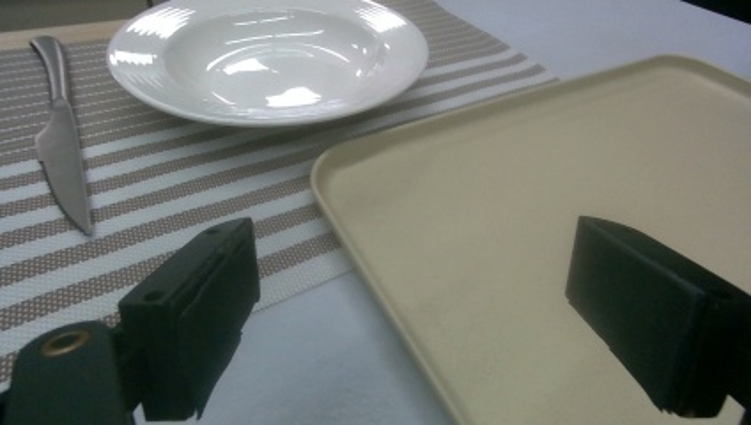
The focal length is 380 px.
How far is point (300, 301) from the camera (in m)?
0.169
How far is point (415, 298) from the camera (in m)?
0.173
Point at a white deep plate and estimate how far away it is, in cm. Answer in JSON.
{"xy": [232, 62], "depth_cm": 29.2}
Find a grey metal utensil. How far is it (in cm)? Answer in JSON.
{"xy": [55, 140], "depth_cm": 22.2}
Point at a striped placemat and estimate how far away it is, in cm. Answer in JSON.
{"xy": [183, 174], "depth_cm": 21.2}
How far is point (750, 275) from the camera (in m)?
0.198
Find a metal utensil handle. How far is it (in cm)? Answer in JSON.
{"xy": [45, 43], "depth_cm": 29.7}
